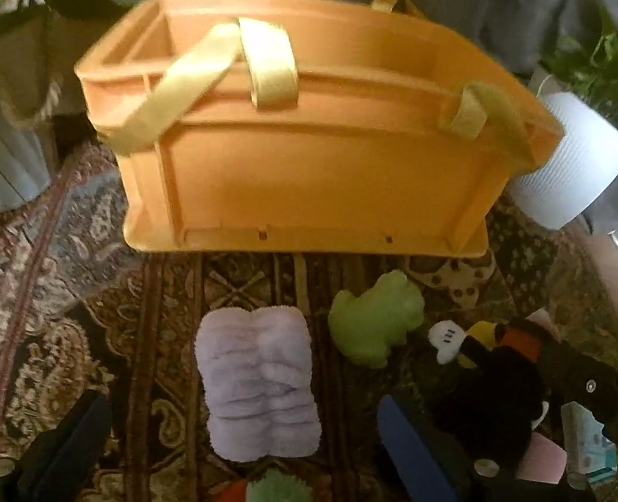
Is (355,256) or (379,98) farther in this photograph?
(355,256)

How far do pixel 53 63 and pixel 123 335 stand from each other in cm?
22.5

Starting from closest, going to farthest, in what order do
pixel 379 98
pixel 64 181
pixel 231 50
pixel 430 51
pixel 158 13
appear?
pixel 231 50
pixel 379 98
pixel 158 13
pixel 64 181
pixel 430 51

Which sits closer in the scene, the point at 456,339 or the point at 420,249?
the point at 456,339

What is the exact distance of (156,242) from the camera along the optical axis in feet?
0.75

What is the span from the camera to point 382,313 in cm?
21.0

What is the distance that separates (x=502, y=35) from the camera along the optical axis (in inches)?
14.52

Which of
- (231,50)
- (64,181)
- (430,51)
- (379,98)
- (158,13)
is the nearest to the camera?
(231,50)

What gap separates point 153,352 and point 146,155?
0.387ft

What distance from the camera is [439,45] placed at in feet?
0.99

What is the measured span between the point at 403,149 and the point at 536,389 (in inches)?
6.19

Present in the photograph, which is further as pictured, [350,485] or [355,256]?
[355,256]

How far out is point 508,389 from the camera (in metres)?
0.17

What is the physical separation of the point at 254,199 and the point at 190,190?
4.1 cm

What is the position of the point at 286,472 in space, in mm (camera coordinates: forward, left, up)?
(170, 8, -119)

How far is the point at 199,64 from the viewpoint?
0.14 meters

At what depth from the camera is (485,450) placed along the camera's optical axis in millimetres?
157

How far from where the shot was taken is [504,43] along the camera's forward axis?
0.38 m

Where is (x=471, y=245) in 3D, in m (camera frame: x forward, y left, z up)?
(0.282, -0.136, 0.008)

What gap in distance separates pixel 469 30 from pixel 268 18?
21.7cm

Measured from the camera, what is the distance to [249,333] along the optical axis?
0.531ft

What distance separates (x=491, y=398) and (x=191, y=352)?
0.18 meters

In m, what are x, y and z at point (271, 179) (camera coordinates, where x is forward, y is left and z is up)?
(0.217, 0.022, 0.044)
